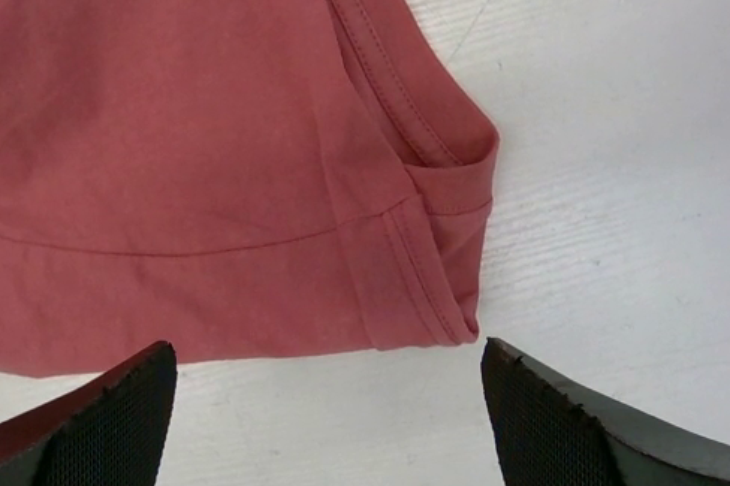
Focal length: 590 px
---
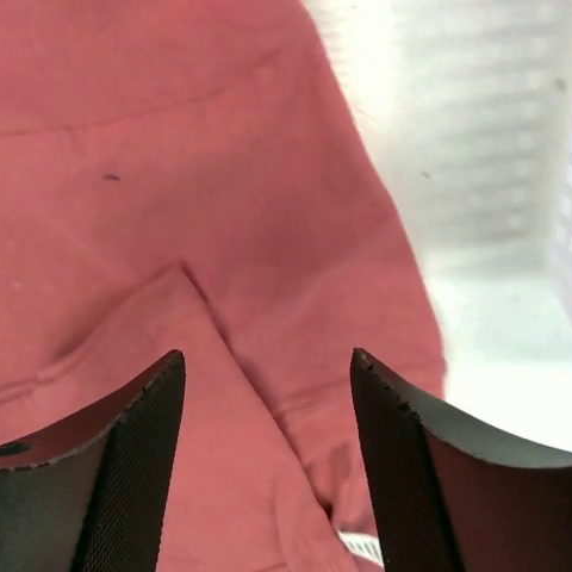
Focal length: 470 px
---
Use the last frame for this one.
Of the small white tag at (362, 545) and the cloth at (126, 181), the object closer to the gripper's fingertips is the cloth.
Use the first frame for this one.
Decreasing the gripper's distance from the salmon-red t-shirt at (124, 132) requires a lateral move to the left.
